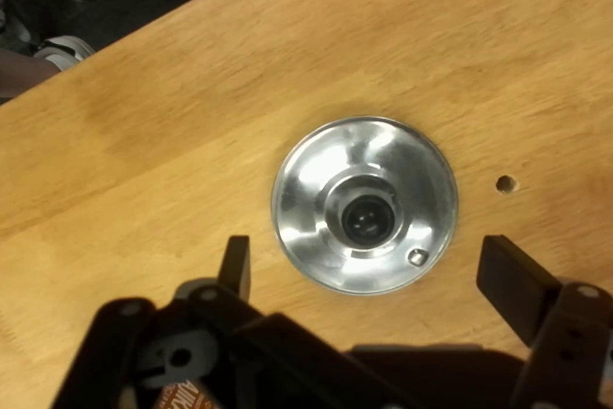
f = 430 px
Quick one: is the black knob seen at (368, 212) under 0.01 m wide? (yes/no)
No.
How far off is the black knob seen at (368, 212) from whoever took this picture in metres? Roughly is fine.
0.20
